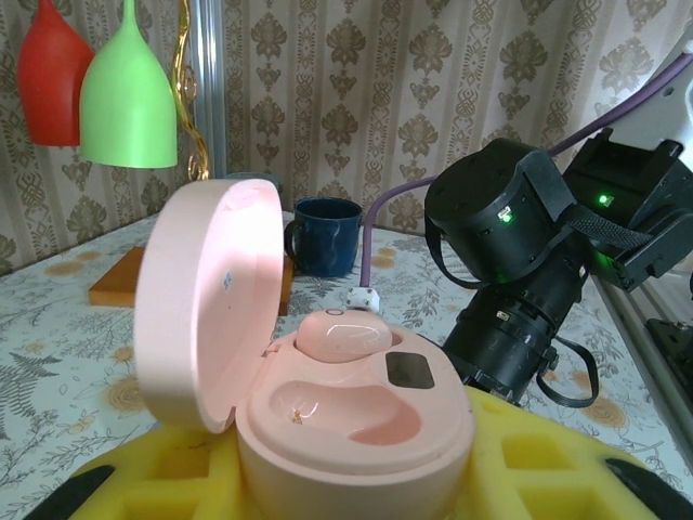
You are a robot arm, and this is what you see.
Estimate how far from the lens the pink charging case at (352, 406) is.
6.8 centimeters
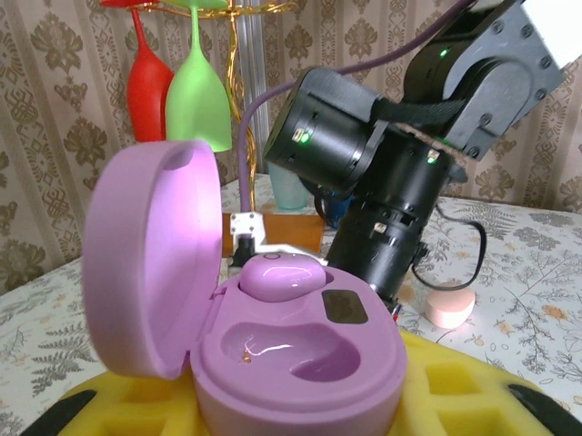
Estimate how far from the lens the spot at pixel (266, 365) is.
6.4 centimeters
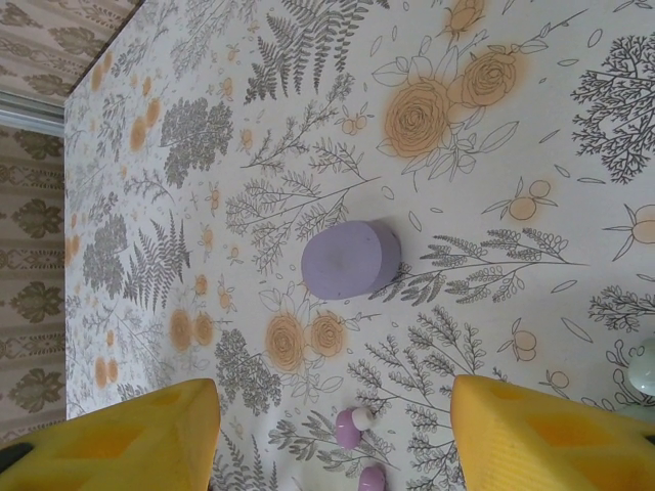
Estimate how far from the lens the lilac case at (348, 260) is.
21.5 centimeters
